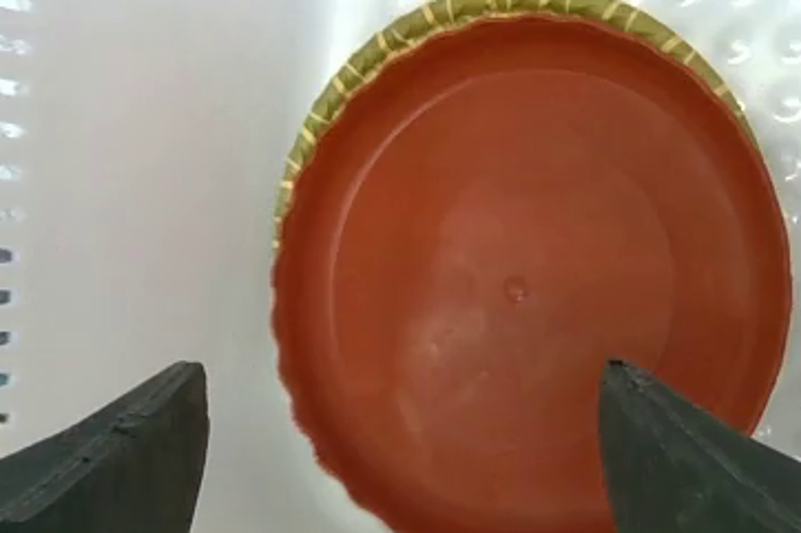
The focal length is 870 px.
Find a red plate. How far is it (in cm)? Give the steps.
Pixel: (534, 206)
Endpoints: (321, 458), (729, 108)
Size in pixels = √((729 - 321)² + (458 - 108)²) = 538 px
Physical size ≈ 17.4 cm
Distance from the camera = focal length · physical size / size in pixels = 870 · 17.4 / 538 = 28.1 cm
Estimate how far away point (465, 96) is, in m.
0.30
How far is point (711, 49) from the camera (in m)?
0.28
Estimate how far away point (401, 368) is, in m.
0.32
